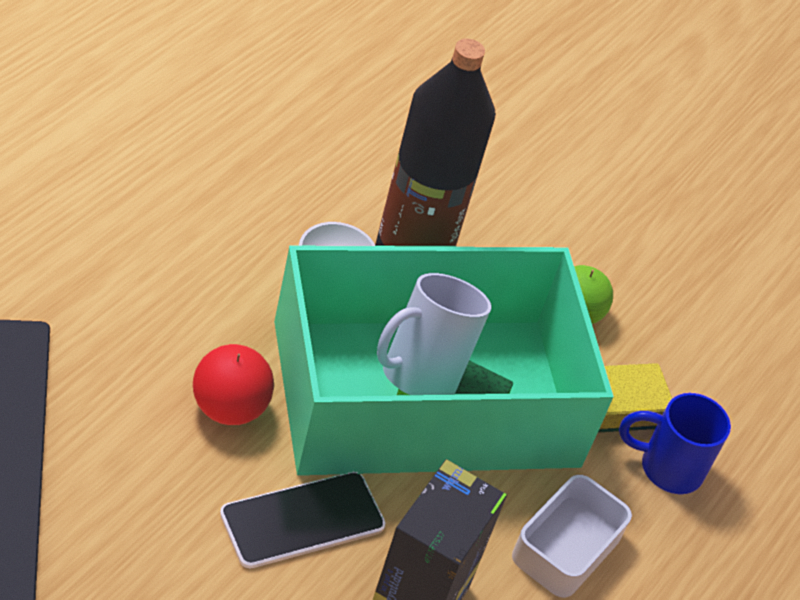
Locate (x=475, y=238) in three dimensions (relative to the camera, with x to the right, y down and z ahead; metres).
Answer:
(0.087, -0.071, 1.928)

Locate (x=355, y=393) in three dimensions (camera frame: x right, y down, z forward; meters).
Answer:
(-0.046, 0.097, 1.741)

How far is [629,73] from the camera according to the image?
218.0 centimetres

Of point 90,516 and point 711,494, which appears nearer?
point 90,516

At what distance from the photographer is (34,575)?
1521 millimetres

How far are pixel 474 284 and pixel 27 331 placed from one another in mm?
469

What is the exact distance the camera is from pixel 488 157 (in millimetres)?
2023

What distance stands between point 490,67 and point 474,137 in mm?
461

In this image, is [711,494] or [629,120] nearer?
[711,494]

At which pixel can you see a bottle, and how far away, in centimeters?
(440, 154), 170.8 centimeters

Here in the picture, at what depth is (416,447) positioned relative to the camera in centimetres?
165.9

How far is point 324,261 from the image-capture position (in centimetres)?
171.9

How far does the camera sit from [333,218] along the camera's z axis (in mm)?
1907

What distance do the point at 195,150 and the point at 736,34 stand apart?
79.7 centimetres

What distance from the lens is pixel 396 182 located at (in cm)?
177.6

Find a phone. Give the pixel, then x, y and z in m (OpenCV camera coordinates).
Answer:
(301, 519), at (-0.095, 0.212, 1.619)

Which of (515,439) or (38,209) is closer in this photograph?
(515,439)

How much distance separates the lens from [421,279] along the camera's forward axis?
5.449 ft

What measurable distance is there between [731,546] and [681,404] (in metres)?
0.152
